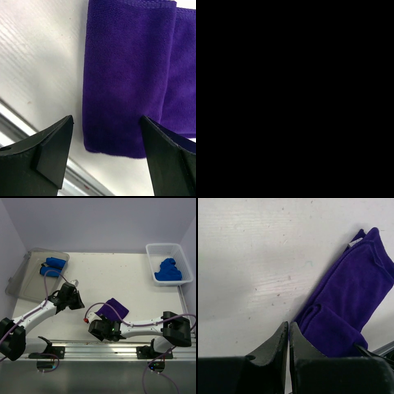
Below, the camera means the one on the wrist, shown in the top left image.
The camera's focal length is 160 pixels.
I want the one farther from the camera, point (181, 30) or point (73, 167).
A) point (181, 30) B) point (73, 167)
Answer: B
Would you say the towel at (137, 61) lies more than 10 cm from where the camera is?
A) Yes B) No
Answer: A
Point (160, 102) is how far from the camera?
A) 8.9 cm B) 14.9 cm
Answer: B
